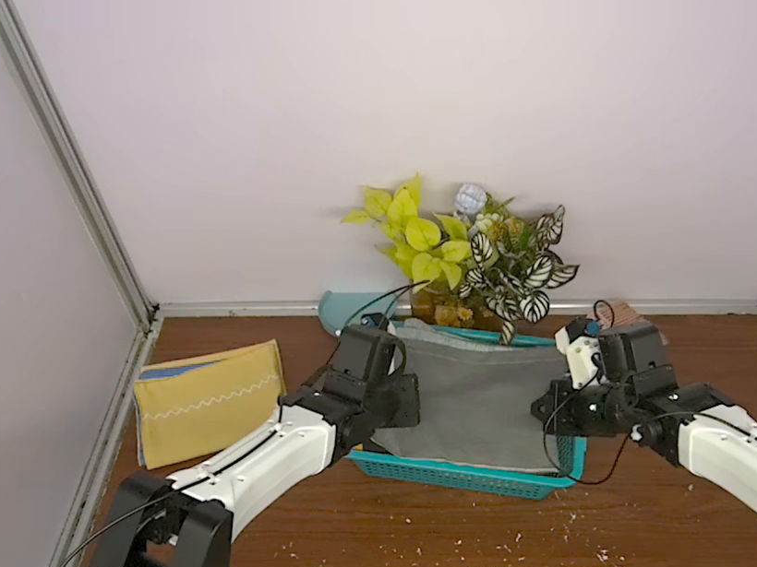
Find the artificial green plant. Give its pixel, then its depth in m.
(483, 264), 0.942 m
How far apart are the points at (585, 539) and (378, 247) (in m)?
0.54
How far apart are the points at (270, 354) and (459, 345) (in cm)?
35.1
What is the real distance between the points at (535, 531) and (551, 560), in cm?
5.3
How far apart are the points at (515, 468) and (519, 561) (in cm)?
14.3
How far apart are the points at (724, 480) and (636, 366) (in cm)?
15.0
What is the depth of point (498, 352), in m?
0.98
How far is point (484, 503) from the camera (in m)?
0.98
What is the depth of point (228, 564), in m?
0.52
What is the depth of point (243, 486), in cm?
54.3
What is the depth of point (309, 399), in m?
0.69
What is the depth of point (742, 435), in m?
0.59
